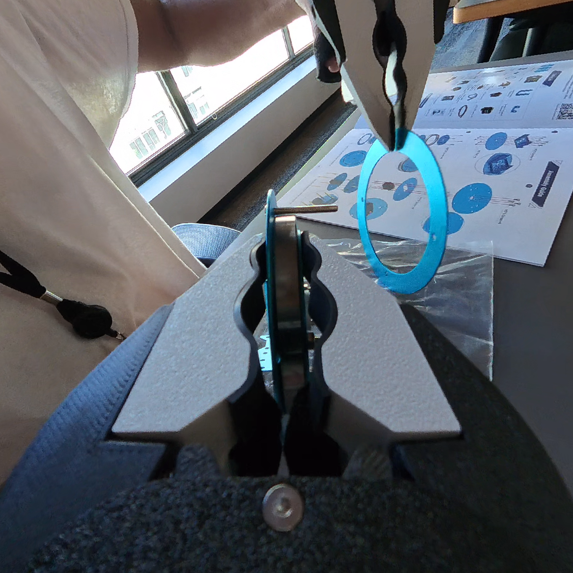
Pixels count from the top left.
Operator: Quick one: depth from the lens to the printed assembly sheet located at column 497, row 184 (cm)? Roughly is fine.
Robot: I'd say 32 centimeters.
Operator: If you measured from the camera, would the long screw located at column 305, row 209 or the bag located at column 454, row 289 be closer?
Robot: Looks like the long screw.
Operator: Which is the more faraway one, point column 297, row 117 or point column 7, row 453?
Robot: Point column 297, row 117 sits farther back.
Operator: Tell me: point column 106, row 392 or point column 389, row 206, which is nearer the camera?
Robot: Point column 106, row 392, I think.
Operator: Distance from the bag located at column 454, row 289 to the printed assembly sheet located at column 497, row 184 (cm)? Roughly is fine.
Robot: roughly 14 centimeters
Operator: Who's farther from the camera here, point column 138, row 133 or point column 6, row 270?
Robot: Point column 138, row 133 is more distant.
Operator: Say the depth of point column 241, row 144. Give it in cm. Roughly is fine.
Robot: 206 centimeters, roughly.
